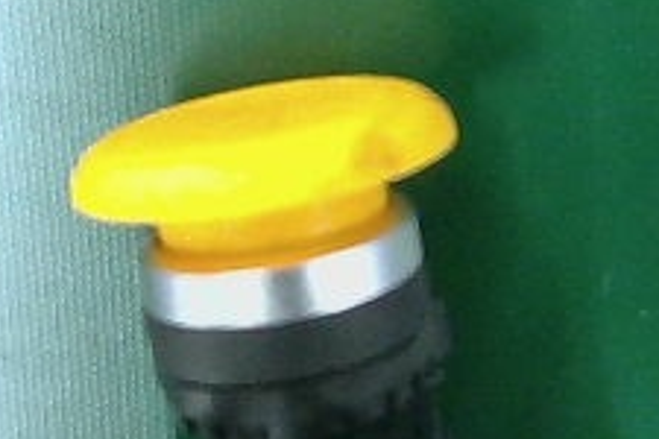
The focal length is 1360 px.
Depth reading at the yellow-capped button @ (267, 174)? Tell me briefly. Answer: Somewhere near 138 mm.
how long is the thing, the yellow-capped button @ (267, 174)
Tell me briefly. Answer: 40 mm end to end.
